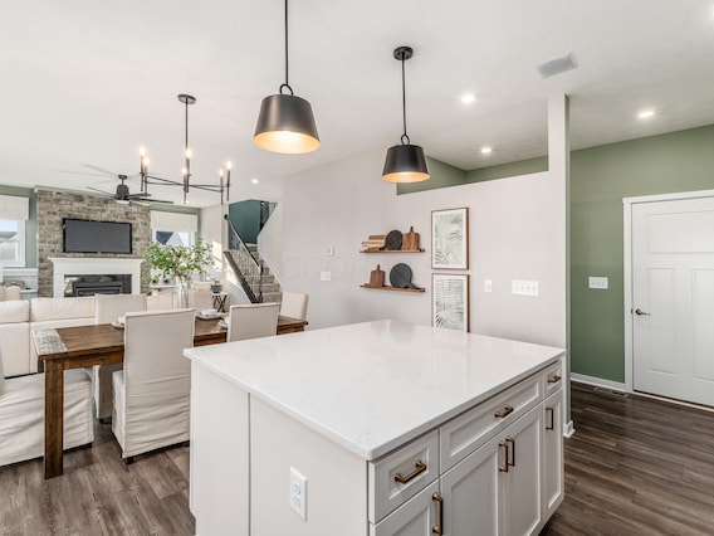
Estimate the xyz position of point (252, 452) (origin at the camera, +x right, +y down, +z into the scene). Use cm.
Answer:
(-39, 68, 139)

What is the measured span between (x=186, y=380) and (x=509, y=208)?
305 centimetres

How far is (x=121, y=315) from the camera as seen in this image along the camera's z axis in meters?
3.66

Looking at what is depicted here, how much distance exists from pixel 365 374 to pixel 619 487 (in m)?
2.02

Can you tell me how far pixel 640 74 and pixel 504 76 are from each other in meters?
0.98

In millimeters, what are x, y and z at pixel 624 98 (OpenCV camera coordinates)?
(2229, -1411, 3109)

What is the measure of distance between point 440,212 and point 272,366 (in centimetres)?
282

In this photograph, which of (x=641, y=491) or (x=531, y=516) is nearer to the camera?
(x=531, y=516)

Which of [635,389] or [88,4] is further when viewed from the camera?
[635,389]

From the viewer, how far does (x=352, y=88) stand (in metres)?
3.01

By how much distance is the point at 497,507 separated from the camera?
1.41m

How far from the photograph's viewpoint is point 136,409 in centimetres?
262

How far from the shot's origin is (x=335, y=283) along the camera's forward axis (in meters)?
5.18

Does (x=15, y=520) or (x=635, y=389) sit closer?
(x=15, y=520)

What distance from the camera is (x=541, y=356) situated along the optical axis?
1808 millimetres

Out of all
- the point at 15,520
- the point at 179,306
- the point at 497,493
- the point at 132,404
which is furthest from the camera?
the point at 179,306

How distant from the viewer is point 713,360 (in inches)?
139

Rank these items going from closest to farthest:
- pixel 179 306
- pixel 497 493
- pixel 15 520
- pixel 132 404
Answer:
pixel 497 493
pixel 15 520
pixel 132 404
pixel 179 306

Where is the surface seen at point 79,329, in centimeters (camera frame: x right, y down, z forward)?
(-233, 51, 318)

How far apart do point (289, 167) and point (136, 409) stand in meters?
3.97

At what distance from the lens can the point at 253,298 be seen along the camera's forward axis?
7.45 m

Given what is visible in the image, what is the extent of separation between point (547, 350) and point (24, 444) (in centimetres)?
335

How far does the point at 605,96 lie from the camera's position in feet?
10.1
